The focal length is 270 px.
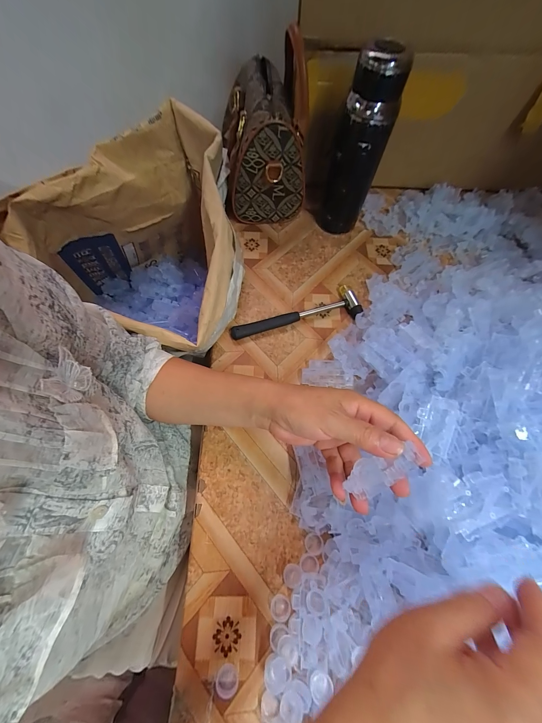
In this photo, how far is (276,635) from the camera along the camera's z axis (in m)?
0.267

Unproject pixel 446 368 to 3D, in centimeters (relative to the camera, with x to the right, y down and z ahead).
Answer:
(20.1, 0.8, 30.8)

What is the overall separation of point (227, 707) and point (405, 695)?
0.210m

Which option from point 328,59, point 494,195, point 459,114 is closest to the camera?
point 328,59

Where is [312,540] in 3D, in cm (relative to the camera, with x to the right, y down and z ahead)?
(4.7, 20.2, 30.3)

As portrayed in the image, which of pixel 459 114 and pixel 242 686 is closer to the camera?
pixel 242 686

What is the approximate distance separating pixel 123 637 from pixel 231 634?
6.68 inches

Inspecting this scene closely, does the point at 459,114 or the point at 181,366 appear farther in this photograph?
the point at 459,114

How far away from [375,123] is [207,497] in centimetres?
52.2

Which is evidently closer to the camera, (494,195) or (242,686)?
(242,686)

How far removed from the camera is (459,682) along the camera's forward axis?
133mm

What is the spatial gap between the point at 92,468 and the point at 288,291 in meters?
0.354

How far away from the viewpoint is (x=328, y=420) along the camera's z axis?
0.720 feet

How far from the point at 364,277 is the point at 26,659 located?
0.543 m

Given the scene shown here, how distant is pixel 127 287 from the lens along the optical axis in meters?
0.779

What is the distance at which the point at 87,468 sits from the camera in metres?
0.195

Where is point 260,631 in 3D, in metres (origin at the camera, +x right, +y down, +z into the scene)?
(-0.010, 0.270, 0.269)

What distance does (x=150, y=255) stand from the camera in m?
0.793

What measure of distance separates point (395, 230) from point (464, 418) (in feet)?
1.254

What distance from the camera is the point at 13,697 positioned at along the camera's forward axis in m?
0.151

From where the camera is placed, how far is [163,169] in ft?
1.871

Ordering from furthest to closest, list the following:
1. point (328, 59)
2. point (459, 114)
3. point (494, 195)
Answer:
point (494, 195), point (459, 114), point (328, 59)

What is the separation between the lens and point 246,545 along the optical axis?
299mm
